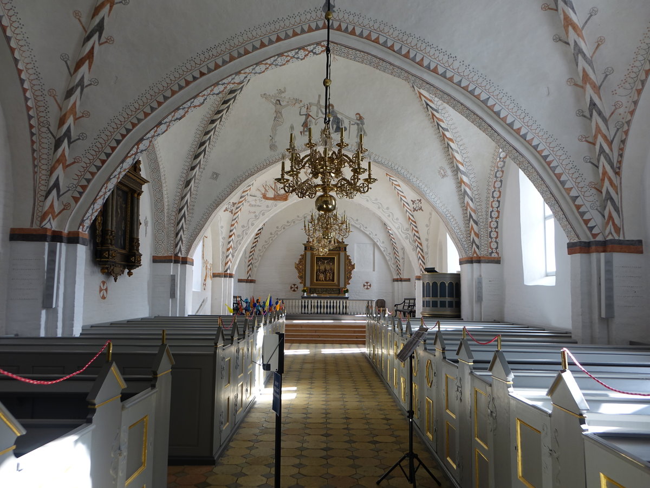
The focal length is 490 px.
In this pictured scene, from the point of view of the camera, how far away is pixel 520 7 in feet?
19.5

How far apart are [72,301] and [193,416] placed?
126 inches

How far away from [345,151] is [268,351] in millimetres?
9188

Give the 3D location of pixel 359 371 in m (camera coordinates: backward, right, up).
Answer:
(-9.49, 0.67, -2.47)

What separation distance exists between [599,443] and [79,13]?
6.50 m

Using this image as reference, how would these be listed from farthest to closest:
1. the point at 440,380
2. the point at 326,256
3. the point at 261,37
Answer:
the point at 326,256
the point at 261,37
the point at 440,380

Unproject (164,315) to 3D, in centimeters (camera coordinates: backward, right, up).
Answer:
(-1045, -342, -153)

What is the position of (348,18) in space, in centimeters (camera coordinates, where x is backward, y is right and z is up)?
(-626, 30, 288)

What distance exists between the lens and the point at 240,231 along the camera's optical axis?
16.9 m

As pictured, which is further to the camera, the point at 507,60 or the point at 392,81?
the point at 392,81

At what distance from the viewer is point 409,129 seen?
10484mm

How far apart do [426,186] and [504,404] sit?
28.8ft

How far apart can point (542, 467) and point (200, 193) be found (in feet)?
31.3

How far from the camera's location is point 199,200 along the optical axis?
424 inches

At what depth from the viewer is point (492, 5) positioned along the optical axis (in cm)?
597

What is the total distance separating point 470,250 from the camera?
10.9 m

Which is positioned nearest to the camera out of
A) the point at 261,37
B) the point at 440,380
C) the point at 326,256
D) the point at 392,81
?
the point at 440,380

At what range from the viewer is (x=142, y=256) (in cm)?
993

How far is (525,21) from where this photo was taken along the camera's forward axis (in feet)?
19.9

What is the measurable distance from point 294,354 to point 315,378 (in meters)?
3.38

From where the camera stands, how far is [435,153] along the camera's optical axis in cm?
1070

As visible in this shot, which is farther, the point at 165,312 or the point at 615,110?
the point at 165,312

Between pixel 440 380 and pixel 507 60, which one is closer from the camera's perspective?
pixel 440 380
